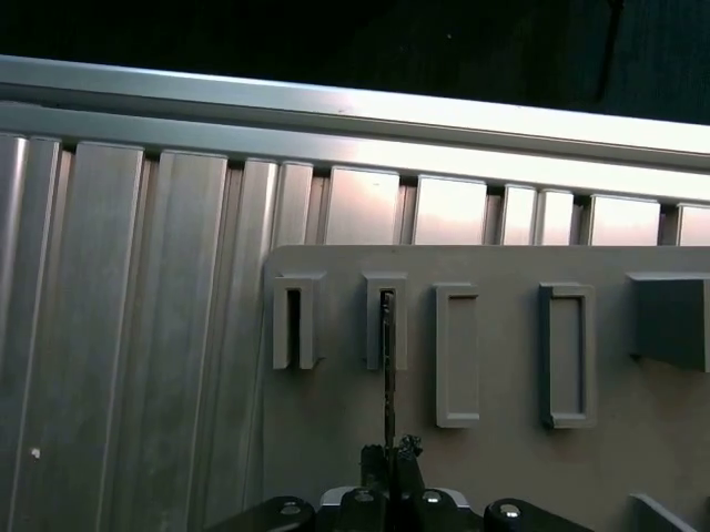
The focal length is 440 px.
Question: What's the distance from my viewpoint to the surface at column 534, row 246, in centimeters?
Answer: about 19 cm

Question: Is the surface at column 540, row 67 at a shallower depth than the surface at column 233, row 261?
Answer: no

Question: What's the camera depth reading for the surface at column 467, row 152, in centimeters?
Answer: about 20 cm

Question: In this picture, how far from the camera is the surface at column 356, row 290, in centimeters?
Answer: about 19 cm

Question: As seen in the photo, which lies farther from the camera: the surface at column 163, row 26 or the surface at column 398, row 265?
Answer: the surface at column 163, row 26

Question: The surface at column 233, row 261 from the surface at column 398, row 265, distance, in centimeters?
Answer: about 7 cm

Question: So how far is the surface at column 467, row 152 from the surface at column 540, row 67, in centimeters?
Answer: about 98 cm

